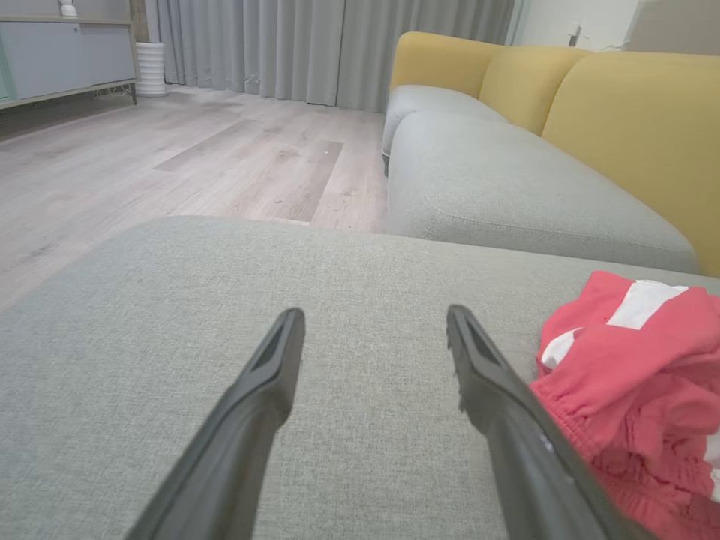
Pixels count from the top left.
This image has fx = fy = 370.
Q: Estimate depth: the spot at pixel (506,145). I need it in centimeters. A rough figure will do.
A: 104 cm
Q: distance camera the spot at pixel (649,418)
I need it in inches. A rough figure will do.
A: 6 in
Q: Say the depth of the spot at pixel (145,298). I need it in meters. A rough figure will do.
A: 0.30 m
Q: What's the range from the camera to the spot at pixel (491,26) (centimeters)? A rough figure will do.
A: 323 cm
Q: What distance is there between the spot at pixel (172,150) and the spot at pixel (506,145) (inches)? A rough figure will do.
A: 62 in
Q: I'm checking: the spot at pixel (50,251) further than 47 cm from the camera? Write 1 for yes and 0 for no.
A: 1
